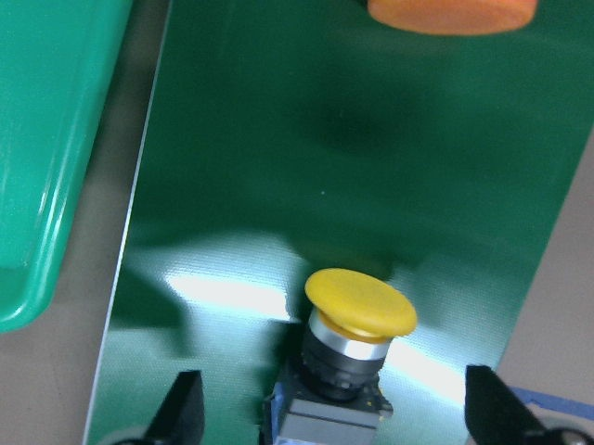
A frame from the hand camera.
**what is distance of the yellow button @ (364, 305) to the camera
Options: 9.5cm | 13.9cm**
13.9cm

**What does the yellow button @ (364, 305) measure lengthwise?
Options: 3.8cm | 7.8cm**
3.8cm

